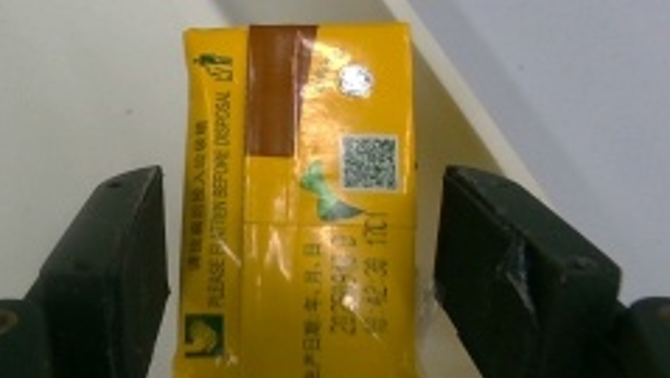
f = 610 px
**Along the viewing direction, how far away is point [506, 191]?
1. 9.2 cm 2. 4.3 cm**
1. 9.2 cm

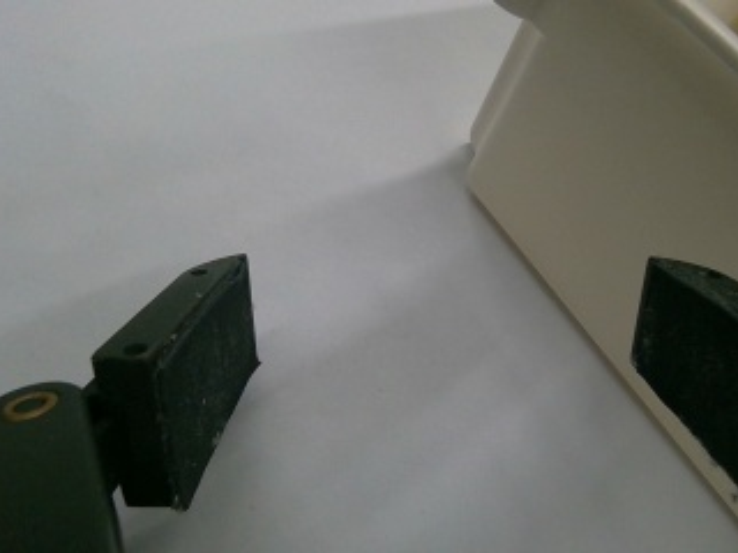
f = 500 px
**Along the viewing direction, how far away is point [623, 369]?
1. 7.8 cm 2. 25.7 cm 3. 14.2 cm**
3. 14.2 cm

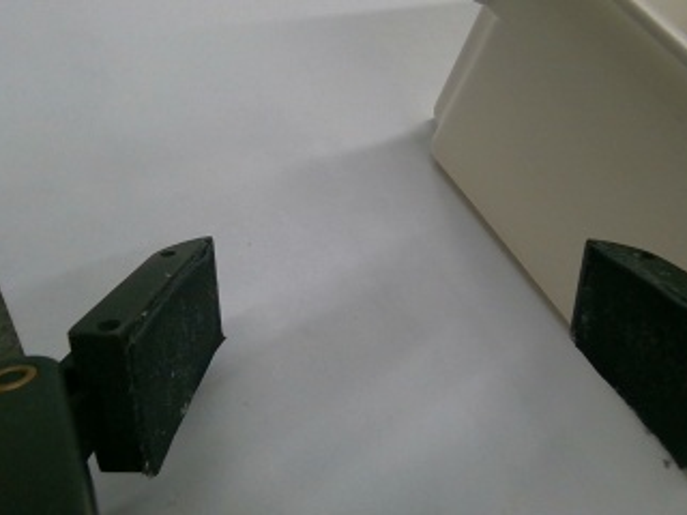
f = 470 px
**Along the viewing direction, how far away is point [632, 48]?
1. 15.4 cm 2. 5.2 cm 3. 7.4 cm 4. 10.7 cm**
4. 10.7 cm

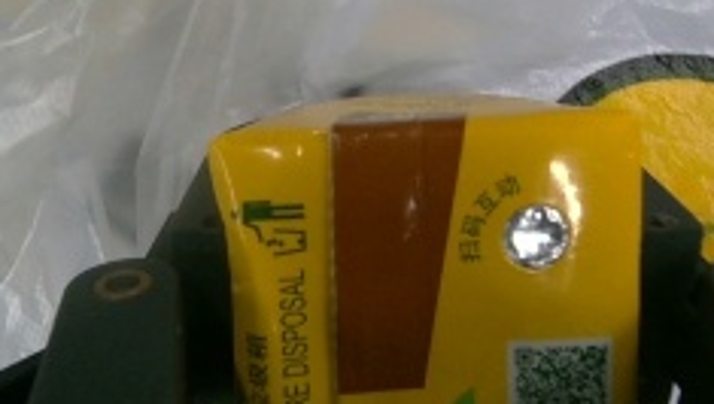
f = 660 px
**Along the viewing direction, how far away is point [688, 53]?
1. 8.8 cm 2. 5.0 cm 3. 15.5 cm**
3. 15.5 cm

